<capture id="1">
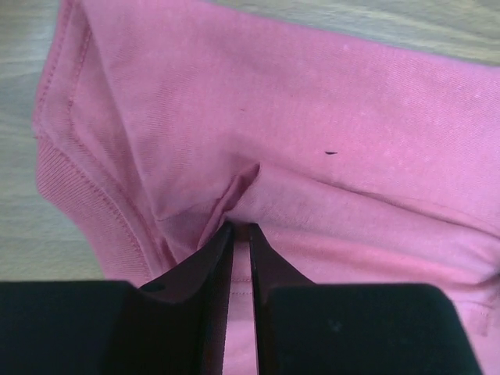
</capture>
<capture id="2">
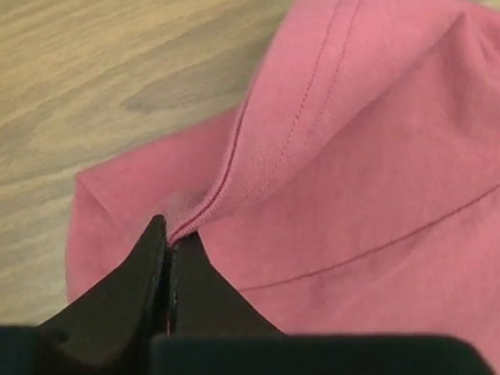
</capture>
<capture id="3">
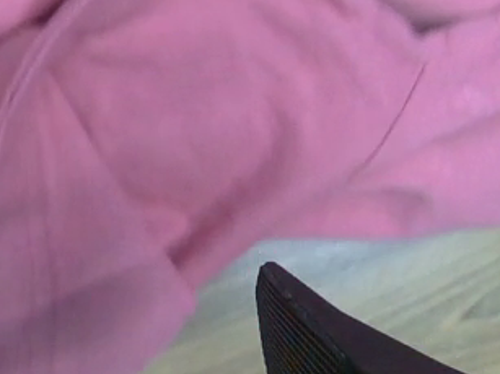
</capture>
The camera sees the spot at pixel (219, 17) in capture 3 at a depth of 0.197 metres.
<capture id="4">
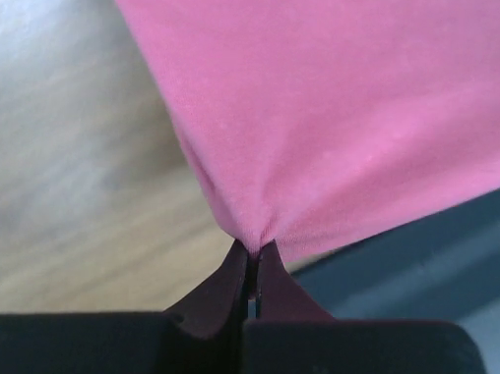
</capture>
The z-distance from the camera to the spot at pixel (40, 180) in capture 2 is 0.229 metres.
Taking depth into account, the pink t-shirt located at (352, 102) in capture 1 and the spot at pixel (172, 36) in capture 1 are 0.083 metres apart.
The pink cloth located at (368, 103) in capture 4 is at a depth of 0.204 metres.
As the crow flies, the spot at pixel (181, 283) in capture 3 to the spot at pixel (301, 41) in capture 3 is 0.086 metres.
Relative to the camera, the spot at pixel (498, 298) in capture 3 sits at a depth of 0.276 metres.
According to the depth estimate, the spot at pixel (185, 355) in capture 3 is 0.238 metres from the camera.
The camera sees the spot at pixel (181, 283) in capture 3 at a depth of 0.203 metres.
